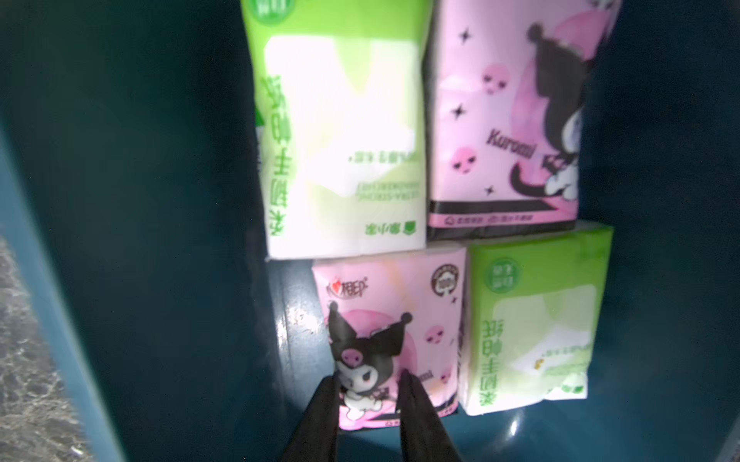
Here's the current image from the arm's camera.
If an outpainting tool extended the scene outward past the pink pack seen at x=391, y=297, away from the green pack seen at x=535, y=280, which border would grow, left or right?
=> left
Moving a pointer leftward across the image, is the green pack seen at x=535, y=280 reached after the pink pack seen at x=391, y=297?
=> no
